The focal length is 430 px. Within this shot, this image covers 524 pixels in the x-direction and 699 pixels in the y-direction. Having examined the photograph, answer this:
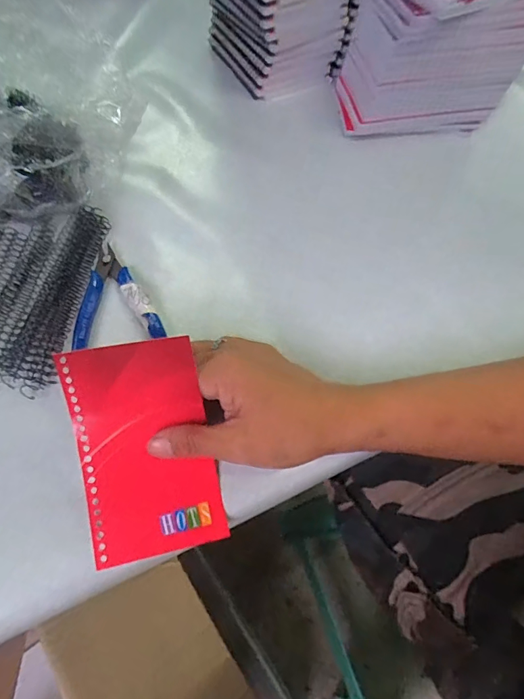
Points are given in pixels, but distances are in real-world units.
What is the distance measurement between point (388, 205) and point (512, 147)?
0.167 meters

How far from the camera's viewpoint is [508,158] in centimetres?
48.0

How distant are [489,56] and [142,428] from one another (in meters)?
0.425

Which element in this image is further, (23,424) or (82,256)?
(82,256)

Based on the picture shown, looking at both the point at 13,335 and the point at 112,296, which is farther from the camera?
the point at 112,296

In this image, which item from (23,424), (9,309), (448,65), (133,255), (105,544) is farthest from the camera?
(448,65)

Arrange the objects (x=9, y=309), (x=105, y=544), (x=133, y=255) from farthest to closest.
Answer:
(x=133, y=255) > (x=9, y=309) > (x=105, y=544)

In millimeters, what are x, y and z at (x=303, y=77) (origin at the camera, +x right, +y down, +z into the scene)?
(39, -290, 468)

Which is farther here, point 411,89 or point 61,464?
point 411,89

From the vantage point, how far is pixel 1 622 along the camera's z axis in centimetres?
22.0

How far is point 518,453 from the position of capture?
27.4 cm

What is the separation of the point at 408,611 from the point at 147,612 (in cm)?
23.2

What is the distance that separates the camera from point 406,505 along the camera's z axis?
1.418ft

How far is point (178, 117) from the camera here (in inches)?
17.66

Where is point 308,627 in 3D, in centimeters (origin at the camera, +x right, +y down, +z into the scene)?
(8.8, 59.1, 95.6)

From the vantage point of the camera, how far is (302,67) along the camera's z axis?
458mm

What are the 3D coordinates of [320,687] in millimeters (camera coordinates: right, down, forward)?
(105, 673, 899)

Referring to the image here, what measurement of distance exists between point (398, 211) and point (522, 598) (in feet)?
1.082

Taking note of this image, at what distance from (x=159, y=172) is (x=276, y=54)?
17.1cm

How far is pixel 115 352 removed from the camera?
23.5cm

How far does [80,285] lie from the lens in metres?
0.319

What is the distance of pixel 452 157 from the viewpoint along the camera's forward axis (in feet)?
1.524

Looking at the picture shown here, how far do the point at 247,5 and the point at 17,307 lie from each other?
0.355m
